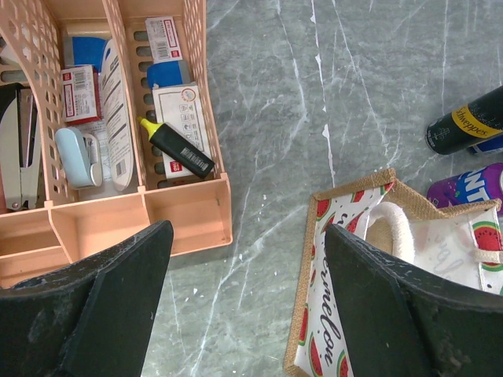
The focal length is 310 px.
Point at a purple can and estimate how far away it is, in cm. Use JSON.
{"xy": [479, 184], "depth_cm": 36.3}
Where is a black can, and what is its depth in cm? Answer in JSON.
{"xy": [475, 122], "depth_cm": 39.1}
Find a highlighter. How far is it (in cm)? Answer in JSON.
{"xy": [163, 137], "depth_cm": 33.8}
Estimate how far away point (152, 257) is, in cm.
11.9
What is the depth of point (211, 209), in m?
0.382
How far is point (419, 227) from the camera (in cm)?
37.8
